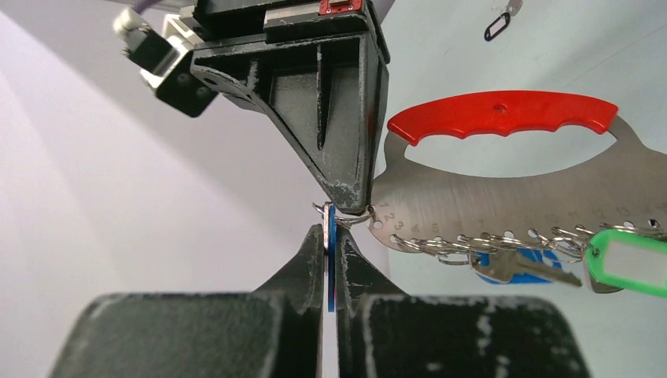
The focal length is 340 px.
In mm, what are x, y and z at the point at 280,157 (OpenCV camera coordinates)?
(-126, -71, 770)

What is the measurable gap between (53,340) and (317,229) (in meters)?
0.668

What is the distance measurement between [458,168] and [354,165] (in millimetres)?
447

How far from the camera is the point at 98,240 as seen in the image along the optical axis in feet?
2.017

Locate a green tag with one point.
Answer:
(633, 264)

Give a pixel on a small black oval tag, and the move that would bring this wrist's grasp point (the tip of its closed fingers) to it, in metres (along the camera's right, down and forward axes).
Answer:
(497, 27), offset (0.234, -0.250, 0.333)

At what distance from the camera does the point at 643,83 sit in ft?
1.028

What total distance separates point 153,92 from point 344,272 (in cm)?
19.0

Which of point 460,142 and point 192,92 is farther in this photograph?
point 460,142

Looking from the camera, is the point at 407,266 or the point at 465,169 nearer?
the point at 465,169

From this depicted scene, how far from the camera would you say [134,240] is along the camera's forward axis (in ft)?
2.077

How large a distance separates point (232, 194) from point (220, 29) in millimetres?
569

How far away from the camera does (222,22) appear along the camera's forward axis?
0.565 ft

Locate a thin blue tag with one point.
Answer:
(331, 272)

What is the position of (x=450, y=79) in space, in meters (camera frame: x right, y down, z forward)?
(0.197, -0.189, 0.582)

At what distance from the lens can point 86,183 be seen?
633mm

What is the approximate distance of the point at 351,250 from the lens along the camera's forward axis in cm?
11.0

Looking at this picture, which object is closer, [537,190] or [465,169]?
[537,190]

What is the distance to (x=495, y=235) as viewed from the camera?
15.3cm

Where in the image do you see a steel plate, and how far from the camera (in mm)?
(518, 197), 156 mm

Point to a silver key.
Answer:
(515,268)

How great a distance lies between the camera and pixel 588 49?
1.182 ft
